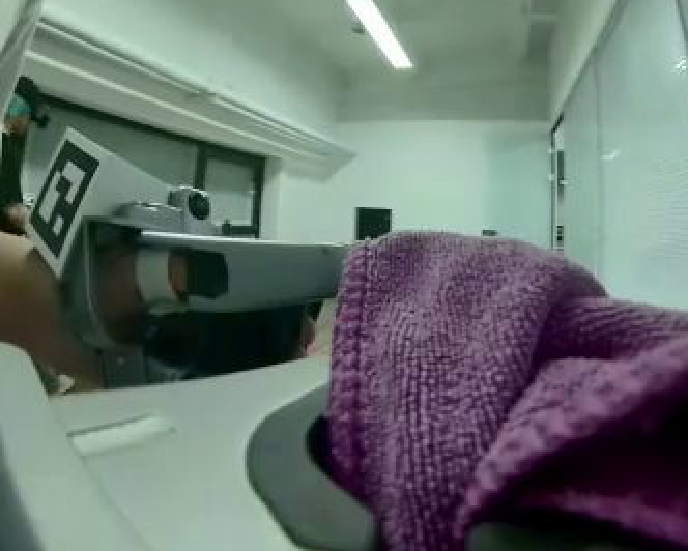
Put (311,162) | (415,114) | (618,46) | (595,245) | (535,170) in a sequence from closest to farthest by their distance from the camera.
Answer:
1. (618,46)
2. (595,245)
3. (535,170)
4. (415,114)
5. (311,162)

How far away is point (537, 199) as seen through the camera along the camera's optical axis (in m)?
3.260

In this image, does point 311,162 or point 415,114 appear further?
point 311,162

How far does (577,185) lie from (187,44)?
3543mm

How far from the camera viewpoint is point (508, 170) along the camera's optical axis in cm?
336.5

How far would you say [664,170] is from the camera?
700 mm

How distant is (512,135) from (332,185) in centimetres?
267.6

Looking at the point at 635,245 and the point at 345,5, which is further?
the point at 345,5

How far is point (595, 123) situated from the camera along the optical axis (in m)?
1.394

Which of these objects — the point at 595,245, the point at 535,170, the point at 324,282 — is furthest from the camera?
the point at 535,170

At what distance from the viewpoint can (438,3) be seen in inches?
89.45

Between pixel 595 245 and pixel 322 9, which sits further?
pixel 322 9

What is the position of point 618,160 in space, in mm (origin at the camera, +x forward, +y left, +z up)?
(1109, -1385, 523)

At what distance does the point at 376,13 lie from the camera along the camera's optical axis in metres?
1.925

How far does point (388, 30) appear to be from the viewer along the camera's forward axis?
2.145 metres

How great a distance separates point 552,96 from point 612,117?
7.349 ft

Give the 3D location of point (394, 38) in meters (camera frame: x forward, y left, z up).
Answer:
(2.259, -0.318, 2.077)

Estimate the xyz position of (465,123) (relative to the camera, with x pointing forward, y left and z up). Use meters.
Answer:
(3.512, -1.502, 1.956)

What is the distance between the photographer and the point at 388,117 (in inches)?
157.76

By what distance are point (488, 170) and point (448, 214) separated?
77.6 centimetres

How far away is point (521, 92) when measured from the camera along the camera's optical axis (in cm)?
307.1

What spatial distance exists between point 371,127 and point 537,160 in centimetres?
238.4

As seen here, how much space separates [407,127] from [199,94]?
268.4 cm
